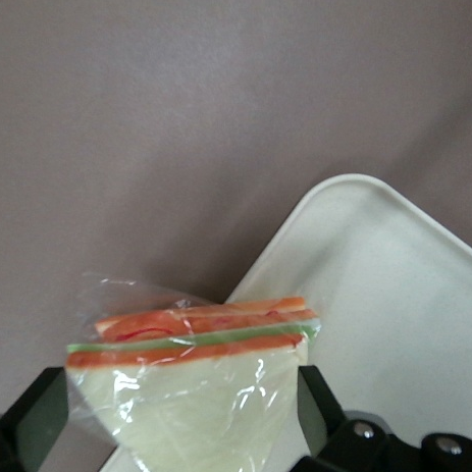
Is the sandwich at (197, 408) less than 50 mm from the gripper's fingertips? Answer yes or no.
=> yes
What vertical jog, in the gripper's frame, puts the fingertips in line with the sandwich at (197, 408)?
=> down by 25 mm
